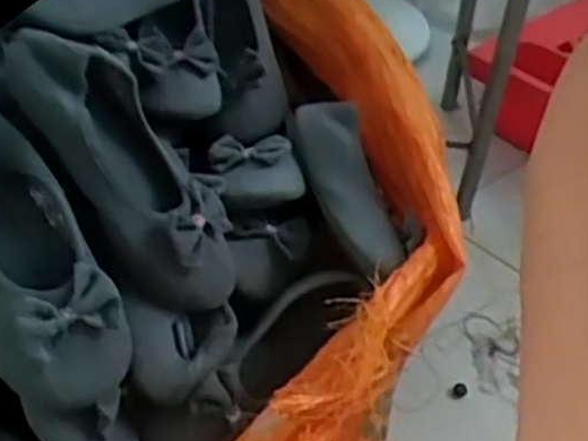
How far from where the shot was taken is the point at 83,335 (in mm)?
571

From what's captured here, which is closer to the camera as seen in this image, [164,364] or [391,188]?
[164,364]

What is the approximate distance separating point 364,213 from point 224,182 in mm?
128

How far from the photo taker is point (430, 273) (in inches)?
25.30

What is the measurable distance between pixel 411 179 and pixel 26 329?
0.396 metres

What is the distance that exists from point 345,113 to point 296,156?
64 mm

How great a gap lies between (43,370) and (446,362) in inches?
22.89

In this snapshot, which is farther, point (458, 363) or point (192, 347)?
point (458, 363)

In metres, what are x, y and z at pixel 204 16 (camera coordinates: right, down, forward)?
(-0.096, -0.217, 0.864)

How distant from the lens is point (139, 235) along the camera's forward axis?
60.8 centimetres

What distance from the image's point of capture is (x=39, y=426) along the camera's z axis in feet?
1.870

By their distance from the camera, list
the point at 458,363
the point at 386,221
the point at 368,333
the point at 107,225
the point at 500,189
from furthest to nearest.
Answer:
the point at 500,189
the point at 458,363
the point at 386,221
the point at 107,225
the point at 368,333

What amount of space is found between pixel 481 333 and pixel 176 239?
0.556 metres

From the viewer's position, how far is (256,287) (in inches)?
28.11

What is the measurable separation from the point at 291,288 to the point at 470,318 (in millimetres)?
424

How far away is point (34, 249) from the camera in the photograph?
0.595 metres

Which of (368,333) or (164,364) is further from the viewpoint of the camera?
(164,364)

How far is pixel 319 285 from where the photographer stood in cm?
70.4

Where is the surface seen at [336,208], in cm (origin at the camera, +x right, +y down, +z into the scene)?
(3.8, -1.1, 72.6)

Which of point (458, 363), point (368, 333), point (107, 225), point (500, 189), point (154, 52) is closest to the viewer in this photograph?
point (368, 333)

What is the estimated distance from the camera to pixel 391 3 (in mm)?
1884

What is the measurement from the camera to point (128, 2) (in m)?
0.834

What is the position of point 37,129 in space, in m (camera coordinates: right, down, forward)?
(-0.193, -0.069, 0.614)
